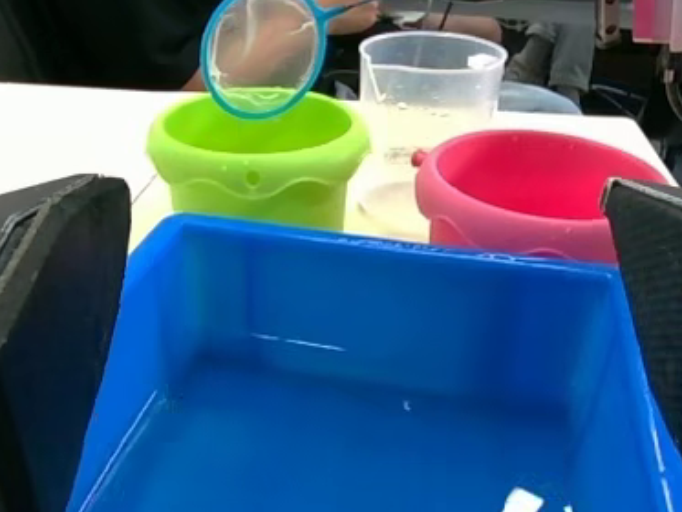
Operator: Is the surface at [681, 244] more than 5 inches from where the picture was taken?
A) Yes
B) No
Robot: B) No
Operator: Does the surface at [145, 249] or the surface at [659, 386] sit farther from the camera?
A) the surface at [145, 249]
B) the surface at [659, 386]
Robot: A) the surface at [145, 249]
Operator: From the camera, how far is the surface at [547, 465]?
A) 7.2 inches
B) 10.9 inches
Robot: B) 10.9 inches
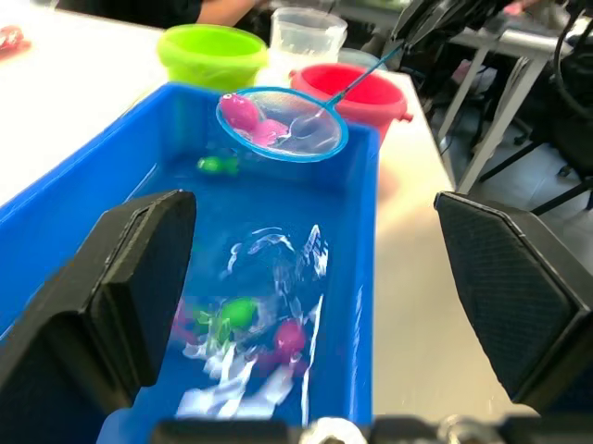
Operator: Is the surface at [496, 224] more than 4.6 inches from where the picture was taken?
A) Yes
B) No
Robot: B) No
Operator: Does the surface at [557, 371] or the surface at [163, 187] sit farther from the camera?
A) the surface at [163, 187]
B) the surface at [557, 371]
Robot: A) the surface at [163, 187]
Operator: From the camera, how far is the surface at [186, 153]?
A) 21.2 inches
B) 54.6 inches
C) 13.2 inches
D) 34.0 inches
Robot: C) 13.2 inches
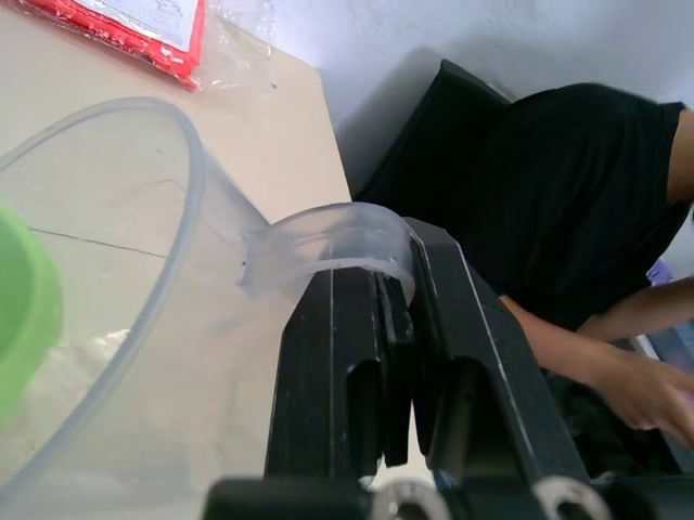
Operator: Is the surface at [550, 42] more than 14 inches from where the picture was taken?
A) No
B) Yes
Robot: B) Yes
Operator: Does the surface at [570, 323] or the surface at [338, 207] sit farther from the camera?
A) the surface at [338, 207]
B) the surface at [570, 323]
Robot: B) the surface at [570, 323]
Operator: From the camera, how far is the surface at [617, 128]?
A) 83.6 inches
B) 23.6 inches
C) 157.5 inches
D) 44.4 inches
Robot: B) 23.6 inches
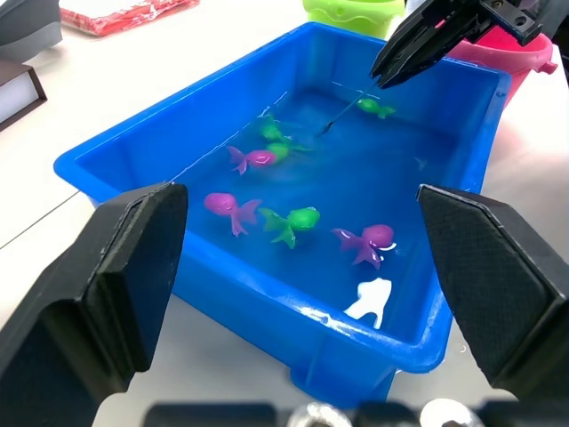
Operator: Is the surface at [100, 383] more than 5.4 inches from where the picture was taken?
A) No
B) Yes
Robot: A) No
Operator: Does the surface at [522, 142] or the surface at [324, 318] sit farther from the camera?
A) the surface at [324, 318]
B) the surface at [522, 142]
Robot: B) the surface at [522, 142]
Operator: From the camera, how far is the surface at [164, 19]?
A) 32.6 inches
B) 13.8 inches
C) 21.2 inches
D) 9.0 inches
Robot: C) 21.2 inches
